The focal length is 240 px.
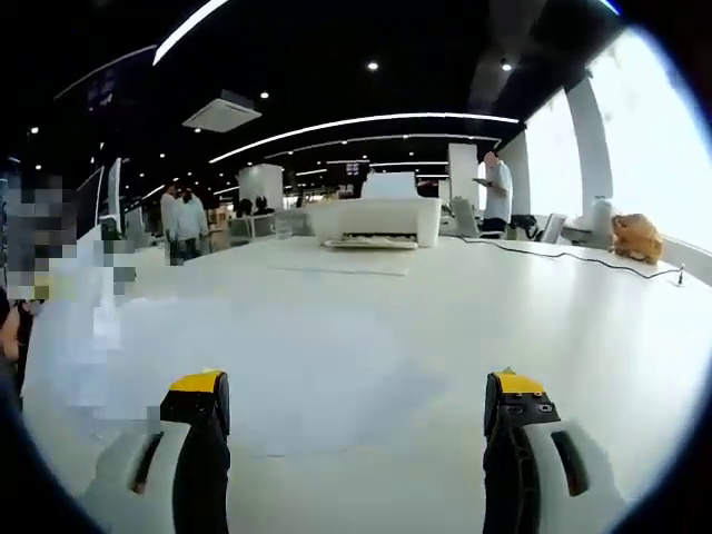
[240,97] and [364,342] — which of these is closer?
[364,342]

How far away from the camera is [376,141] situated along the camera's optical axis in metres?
5.06

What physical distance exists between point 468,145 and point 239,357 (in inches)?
233.44

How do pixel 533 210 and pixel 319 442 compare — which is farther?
pixel 533 210

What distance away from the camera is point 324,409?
0.12 m

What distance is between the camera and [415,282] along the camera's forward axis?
366 millimetres

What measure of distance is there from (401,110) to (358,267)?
13.696ft

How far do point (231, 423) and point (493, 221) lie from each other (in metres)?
2.73

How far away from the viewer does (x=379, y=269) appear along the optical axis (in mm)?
447

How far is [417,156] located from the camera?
5134 millimetres

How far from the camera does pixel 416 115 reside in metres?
3.34

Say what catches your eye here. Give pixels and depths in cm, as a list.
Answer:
- white printer (373,219): 71.4 cm
- table (467,323): 22.3 cm

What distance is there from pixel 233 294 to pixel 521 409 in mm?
381

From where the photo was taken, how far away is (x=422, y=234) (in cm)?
66.4

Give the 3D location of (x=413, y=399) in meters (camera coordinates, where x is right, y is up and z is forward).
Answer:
(0.036, -0.082, 0.129)

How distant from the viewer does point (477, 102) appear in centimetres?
272.8

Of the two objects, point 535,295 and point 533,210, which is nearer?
point 535,295

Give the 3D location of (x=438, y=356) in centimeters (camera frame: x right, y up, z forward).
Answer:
(6.7, -7.0, 17.2)
